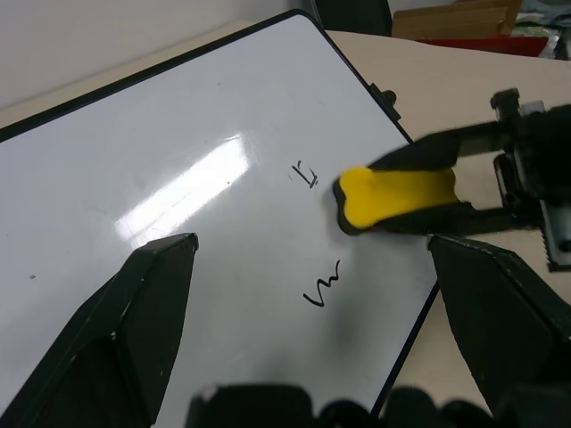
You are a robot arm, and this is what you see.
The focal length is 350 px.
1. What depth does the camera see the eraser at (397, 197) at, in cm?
About 18.4 cm
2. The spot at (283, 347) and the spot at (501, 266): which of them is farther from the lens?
The spot at (283, 347)
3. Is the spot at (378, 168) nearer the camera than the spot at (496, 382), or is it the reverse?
The spot at (496, 382)
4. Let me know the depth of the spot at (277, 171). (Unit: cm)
About 18.7 cm
